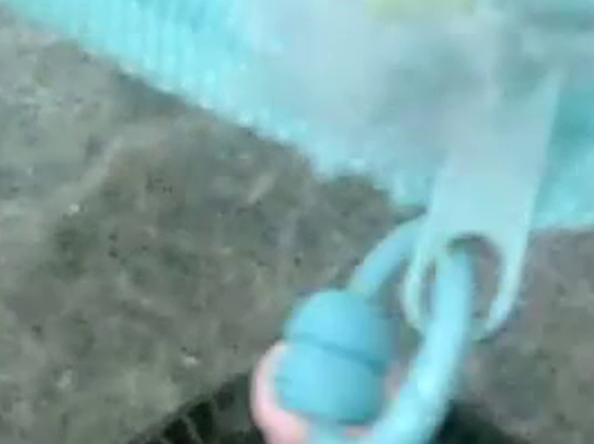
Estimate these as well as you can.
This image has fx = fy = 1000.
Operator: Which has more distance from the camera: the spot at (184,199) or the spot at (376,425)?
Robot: The spot at (184,199) is further away.
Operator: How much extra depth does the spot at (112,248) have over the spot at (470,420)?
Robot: The spot at (112,248) is 55 millimetres farther back.
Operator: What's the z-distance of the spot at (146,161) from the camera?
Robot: It's 180 millimetres away.
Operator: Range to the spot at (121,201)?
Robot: Close to 179 millimetres.
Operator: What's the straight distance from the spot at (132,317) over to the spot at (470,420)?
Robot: Approximately 72 millimetres.
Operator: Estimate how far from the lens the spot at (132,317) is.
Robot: I'd estimate 173 millimetres.
